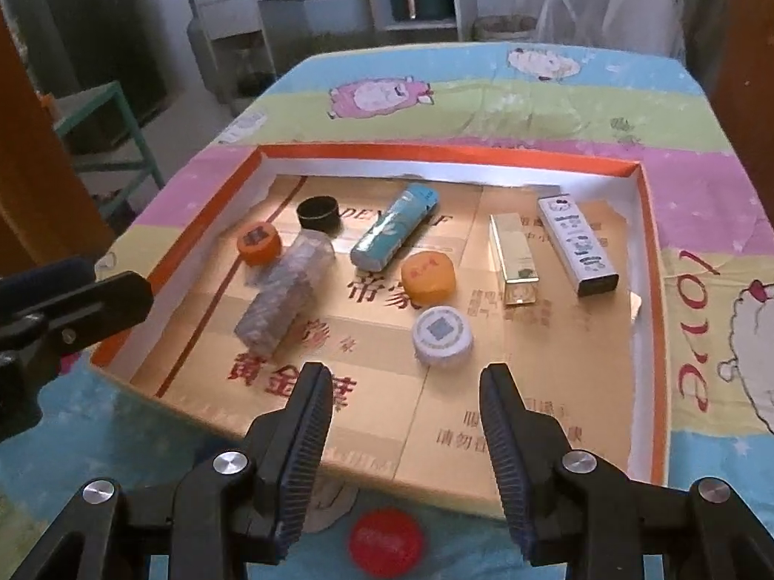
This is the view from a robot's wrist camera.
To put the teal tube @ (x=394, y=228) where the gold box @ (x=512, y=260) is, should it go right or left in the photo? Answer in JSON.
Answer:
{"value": "right"}
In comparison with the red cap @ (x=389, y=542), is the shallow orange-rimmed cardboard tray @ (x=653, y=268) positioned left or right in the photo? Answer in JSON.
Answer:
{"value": "right"}
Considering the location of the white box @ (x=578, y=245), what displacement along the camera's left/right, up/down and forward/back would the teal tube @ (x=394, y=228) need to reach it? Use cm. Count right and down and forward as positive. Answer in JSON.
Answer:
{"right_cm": 10.7, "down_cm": 1.1, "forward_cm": -3.0}
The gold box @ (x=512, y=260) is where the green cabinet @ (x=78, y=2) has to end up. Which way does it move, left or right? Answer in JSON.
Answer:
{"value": "right"}
